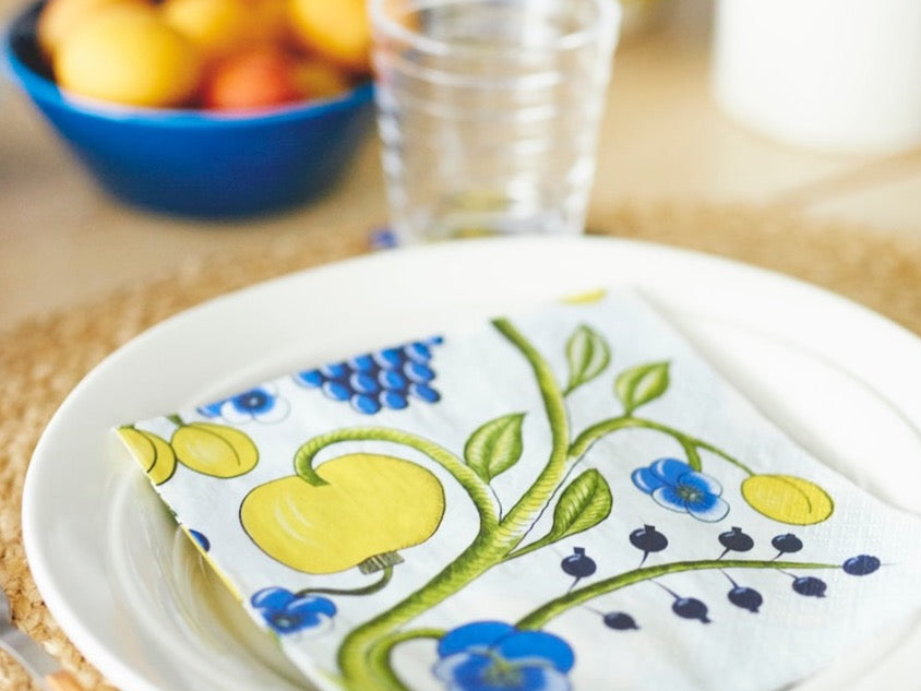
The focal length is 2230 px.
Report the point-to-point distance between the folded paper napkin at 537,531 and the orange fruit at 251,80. About 25.6 cm.
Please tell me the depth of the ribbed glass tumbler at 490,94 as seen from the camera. About 82.5 cm.
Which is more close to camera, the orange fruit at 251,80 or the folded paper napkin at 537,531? The folded paper napkin.
